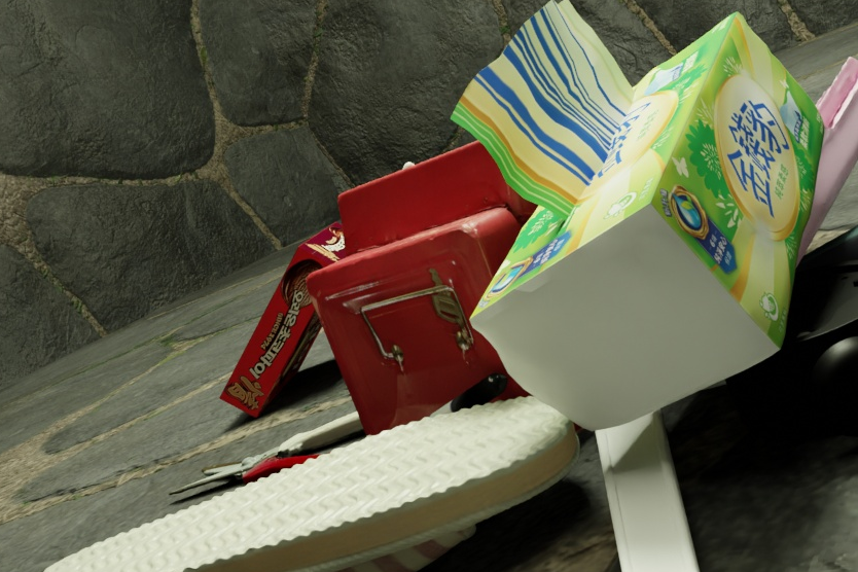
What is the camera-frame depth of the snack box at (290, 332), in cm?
86.0
